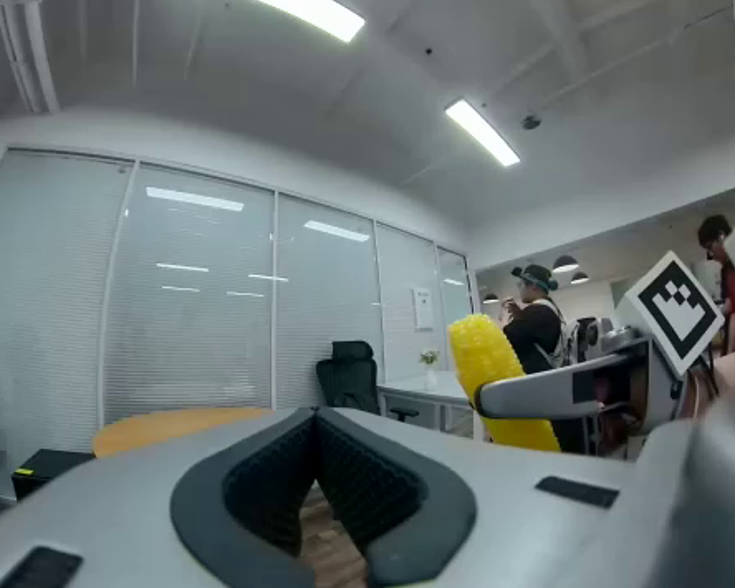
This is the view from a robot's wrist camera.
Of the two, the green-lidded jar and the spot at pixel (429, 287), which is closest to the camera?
I can't spot any green-lidded jar.
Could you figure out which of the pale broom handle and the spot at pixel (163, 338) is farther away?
I can't see the pale broom handle here.
